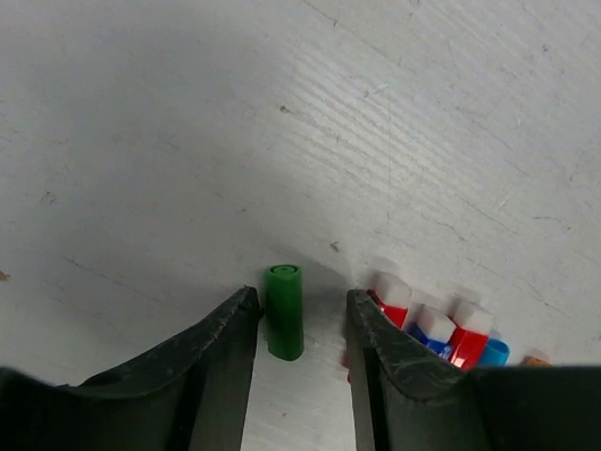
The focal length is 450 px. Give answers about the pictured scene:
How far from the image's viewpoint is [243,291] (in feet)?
0.46

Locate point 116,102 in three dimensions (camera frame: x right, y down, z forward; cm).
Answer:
(-5.3, -3.5, 13.1)

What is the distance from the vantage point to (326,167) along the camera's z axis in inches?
5.64

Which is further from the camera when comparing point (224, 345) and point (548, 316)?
point (548, 316)

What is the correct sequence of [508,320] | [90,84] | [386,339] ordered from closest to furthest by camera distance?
[386,339] < [90,84] < [508,320]

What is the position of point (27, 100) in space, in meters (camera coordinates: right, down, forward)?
(-0.076, -0.035, 0.129)

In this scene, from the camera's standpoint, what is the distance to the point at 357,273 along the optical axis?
0.504 ft

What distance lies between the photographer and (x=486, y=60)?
0.14 metres

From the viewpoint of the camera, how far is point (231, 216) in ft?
0.47

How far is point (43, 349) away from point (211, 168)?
0.08 m

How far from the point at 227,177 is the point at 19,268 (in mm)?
70

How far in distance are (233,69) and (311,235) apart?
0.184 ft

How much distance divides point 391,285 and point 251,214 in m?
0.05

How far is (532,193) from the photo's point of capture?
6.07 inches

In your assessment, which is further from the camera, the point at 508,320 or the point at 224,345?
the point at 508,320

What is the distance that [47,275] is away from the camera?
0.14 metres

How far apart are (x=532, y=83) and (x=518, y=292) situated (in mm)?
74

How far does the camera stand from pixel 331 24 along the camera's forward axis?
0.437 ft

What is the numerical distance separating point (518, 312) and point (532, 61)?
90 mm

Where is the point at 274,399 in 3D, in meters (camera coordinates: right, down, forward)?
(-0.010, 0.064, 0.162)

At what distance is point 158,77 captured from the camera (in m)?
0.13

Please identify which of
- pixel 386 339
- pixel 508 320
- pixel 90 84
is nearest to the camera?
pixel 386 339
